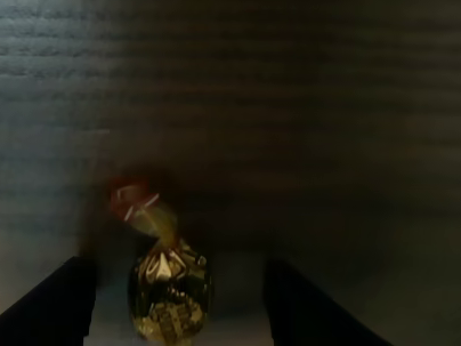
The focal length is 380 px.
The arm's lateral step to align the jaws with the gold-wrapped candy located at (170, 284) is 0.3 cm left.
